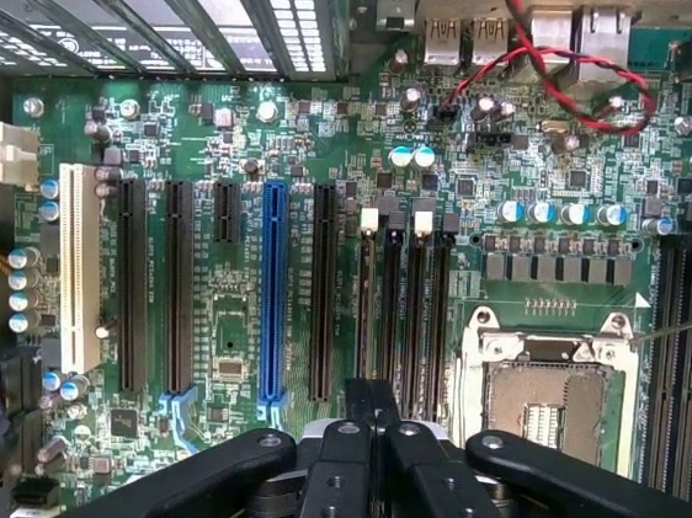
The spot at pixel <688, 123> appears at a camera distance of 19.9cm.
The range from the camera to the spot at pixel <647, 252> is 20.4cm.
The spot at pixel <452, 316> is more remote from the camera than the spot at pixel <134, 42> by 4.3cm.
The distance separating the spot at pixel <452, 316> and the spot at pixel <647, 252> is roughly 8.5cm.
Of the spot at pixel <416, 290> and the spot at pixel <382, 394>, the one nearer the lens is the spot at pixel <382, 394>.
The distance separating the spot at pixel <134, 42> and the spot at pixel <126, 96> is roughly 4.2cm.
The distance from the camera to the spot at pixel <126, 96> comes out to 20.1cm.
